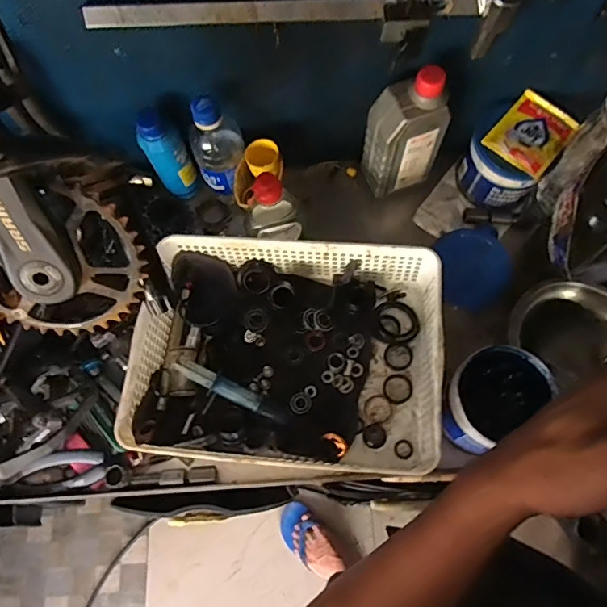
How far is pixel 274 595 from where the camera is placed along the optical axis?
1269mm

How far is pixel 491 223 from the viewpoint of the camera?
2.130ft

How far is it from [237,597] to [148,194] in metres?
1.109

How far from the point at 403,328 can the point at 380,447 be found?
144 mm

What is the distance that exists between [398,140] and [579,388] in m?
0.359

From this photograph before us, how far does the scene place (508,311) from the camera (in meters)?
0.612

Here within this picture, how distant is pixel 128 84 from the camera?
55.6 cm

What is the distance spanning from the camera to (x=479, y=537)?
0.287m

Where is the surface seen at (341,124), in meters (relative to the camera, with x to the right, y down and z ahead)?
(0.048, -0.222, 0.614)

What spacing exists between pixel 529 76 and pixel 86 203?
52.4cm

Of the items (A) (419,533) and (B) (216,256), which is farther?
(B) (216,256)

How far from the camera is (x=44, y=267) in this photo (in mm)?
350

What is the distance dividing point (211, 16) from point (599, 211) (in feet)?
1.369

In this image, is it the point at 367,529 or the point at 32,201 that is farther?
the point at 367,529

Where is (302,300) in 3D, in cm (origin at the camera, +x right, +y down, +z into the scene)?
(-0.2, -0.4, 63.7)

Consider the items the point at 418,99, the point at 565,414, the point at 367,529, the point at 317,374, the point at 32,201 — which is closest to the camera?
the point at 565,414

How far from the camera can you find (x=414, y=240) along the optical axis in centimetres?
71.7

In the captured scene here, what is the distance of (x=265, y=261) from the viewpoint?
60.4 cm

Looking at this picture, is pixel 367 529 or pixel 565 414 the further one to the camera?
pixel 367 529

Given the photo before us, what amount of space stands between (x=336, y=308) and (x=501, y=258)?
0.221 m

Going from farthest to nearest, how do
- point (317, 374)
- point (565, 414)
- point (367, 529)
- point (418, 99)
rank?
point (367, 529) → point (317, 374) → point (418, 99) → point (565, 414)

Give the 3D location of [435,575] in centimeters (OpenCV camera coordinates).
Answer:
(7.8, 16.1, 29.1)

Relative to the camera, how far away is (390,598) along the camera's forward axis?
0.296 meters
